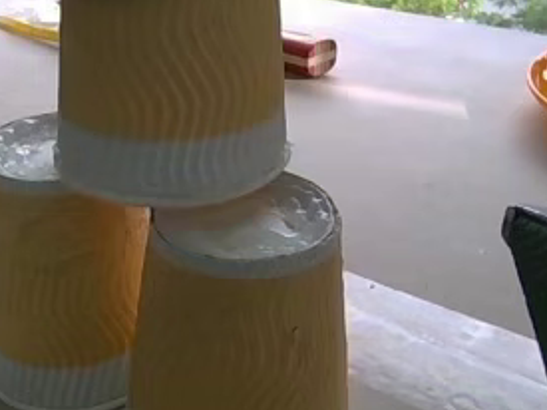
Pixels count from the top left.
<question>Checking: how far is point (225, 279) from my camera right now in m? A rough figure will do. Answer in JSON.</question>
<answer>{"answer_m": 0.21}</answer>
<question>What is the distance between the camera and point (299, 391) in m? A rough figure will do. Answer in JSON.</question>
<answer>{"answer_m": 0.22}</answer>
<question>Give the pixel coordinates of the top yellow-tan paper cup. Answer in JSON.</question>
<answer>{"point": [174, 34]}</answer>
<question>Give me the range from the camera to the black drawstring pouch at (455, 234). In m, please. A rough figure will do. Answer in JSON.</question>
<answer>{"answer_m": null}</answer>
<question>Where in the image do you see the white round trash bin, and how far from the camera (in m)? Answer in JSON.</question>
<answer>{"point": null, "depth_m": null}</answer>
